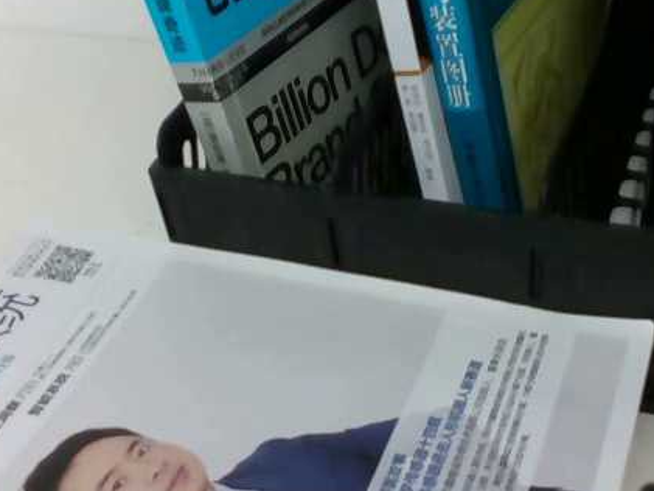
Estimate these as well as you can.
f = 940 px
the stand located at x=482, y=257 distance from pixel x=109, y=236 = 179 mm.
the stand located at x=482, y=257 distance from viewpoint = 360 mm.
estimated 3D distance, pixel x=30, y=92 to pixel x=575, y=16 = 350 mm.
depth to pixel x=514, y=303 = 369 mm.
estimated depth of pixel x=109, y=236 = 438 mm.
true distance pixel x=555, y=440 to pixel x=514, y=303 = 67 mm.
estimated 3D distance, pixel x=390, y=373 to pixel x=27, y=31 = 455 mm.
